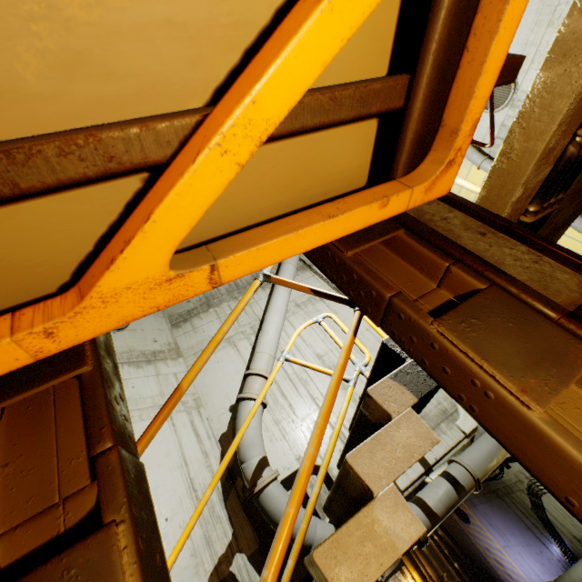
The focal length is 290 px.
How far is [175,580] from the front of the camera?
4285mm

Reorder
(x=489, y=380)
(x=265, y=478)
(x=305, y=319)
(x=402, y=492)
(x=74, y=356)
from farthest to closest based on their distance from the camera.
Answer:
(x=305, y=319) > (x=402, y=492) > (x=265, y=478) > (x=74, y=356) > (x=489, y=380)

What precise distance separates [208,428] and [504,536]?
46.4 ft

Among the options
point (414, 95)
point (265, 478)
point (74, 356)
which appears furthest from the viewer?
point (265, 478)

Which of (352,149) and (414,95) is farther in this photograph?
(352,149)

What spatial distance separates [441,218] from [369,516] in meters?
1.85

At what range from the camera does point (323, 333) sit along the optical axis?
8312 millimetres

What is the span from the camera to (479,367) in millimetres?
1148

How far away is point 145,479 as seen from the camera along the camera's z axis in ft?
3.56

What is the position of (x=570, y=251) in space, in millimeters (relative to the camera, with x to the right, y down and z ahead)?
(1596, -226, 1661)

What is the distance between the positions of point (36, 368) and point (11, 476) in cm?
38

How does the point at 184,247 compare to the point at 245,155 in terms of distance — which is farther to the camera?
the point at 184,247

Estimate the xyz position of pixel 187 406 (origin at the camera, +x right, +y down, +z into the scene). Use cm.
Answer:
(-237, 266, 668)

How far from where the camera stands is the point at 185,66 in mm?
833

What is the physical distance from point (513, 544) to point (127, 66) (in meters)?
18.3

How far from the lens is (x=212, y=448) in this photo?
20.2 ft

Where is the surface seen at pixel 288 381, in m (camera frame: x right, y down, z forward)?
(-0.06, 2.28, 7.32)

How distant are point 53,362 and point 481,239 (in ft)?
7.69

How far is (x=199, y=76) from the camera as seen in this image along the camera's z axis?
0.86 metres

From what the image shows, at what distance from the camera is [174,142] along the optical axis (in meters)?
0.75

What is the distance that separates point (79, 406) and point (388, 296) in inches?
57.2

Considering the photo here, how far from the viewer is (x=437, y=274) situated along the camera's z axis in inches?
64.6
